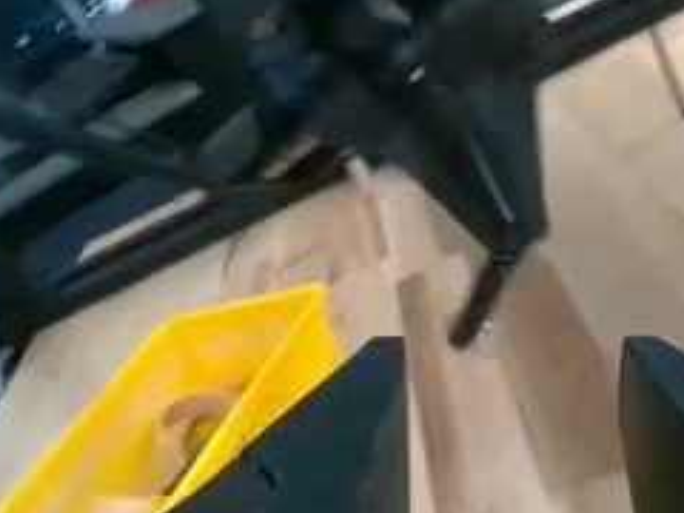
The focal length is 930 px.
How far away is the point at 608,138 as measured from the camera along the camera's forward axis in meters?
0.576

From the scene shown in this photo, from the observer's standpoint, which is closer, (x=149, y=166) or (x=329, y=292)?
(x=329, y=292)

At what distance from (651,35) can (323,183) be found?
0.292 m

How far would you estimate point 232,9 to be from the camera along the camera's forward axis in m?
0.287

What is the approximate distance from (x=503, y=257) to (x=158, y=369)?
0.252 meters

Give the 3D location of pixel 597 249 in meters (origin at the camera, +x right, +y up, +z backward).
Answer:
(0.133, 0.004, -0.470)

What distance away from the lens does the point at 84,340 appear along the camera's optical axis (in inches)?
29.33

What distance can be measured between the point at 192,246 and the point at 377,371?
716 mm

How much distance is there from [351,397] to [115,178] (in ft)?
3.600

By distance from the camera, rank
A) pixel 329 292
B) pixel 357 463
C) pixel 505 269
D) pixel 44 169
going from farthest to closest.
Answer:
1. pixel 44 169
2. pixel 329 292
3. pixel 505 269
4. pixel 357 463

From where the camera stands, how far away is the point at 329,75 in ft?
1.042

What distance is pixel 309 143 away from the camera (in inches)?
14.00

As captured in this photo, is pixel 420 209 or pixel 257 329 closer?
pixel 257 329

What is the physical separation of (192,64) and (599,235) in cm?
81.9

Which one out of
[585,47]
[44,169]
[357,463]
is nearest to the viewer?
[357,463]

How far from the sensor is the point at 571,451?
1.155 feet

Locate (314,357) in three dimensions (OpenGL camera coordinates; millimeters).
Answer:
(-11, -48, -446)

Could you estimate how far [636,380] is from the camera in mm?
95

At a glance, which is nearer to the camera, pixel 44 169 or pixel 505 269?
pixel 505 269

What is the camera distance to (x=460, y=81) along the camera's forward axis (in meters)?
0.300

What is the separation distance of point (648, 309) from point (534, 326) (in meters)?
0.057

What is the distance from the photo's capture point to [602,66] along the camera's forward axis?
0.691 metres

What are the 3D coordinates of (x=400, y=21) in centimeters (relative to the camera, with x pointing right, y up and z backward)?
(2.0, 7.8, -30.5)
